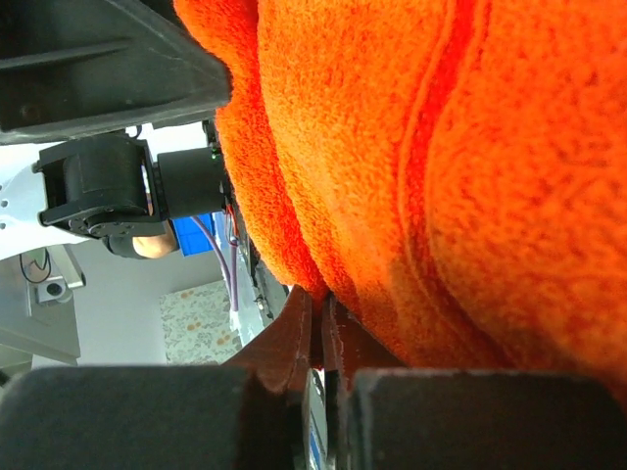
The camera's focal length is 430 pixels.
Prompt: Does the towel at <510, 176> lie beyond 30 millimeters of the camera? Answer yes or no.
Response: yes

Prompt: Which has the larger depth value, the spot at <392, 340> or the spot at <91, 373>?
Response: spot at <392, 340>

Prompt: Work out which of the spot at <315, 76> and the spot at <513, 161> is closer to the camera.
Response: spot at <513, 161>

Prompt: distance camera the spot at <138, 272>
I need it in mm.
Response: 2329

